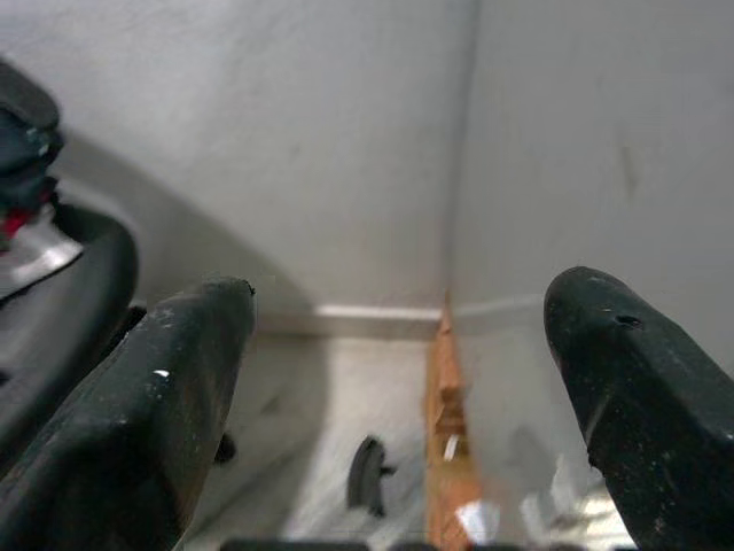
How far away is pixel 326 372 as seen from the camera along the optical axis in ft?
3.01

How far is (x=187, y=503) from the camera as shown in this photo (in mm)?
71

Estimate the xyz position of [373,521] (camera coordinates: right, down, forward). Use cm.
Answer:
(1.0, 40.2, 76.5)

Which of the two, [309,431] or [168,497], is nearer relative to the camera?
[168,497]

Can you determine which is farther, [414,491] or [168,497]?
[414,491]

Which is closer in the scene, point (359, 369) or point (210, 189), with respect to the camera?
point (210, 189)

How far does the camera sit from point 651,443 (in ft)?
0.22

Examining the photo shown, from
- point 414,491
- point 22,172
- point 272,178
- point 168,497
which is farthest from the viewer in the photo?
point 414,491

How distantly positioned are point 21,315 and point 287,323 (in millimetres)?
523

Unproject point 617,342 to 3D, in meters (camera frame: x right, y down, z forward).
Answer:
(0.040, 0.010, 0.073)

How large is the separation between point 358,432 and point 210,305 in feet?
2.69

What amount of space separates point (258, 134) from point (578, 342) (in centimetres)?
59.5

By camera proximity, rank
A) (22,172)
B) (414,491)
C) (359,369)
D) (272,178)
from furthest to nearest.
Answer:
(359,369), (414,491), (272,178), (22,172)

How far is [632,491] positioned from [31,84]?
0.63m

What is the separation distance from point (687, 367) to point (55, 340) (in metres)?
0.52

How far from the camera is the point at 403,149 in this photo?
24.26 inches

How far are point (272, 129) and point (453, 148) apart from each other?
237 mm

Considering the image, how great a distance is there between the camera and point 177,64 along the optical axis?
21.52 inches

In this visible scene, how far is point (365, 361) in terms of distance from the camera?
0.93m

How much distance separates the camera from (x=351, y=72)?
538 mm

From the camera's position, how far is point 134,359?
0.06 m

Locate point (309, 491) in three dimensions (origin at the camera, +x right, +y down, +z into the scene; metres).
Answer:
(-0.100, 0.368, 0.800)

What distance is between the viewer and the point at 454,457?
0.78 metres
